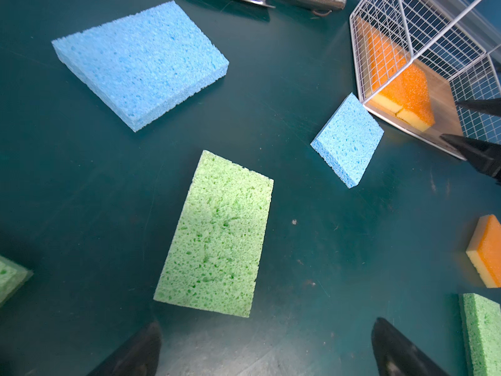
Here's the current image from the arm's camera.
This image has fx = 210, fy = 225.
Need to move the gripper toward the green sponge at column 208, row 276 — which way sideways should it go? Left
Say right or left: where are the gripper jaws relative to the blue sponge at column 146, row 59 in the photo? Right
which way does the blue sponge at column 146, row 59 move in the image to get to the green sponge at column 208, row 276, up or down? Down
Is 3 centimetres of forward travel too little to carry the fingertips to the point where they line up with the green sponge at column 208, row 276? Yes
